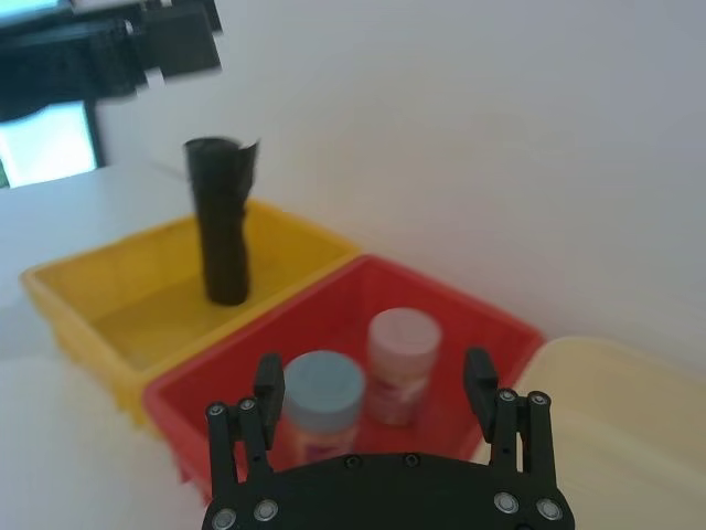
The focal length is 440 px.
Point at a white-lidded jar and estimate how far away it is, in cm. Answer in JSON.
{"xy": [395, 347], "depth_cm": 31.6}
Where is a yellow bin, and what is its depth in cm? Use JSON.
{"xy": [126, 306], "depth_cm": 46.4}
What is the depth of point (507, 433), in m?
0.14
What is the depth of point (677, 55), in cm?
27.0
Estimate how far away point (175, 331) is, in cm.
44.2
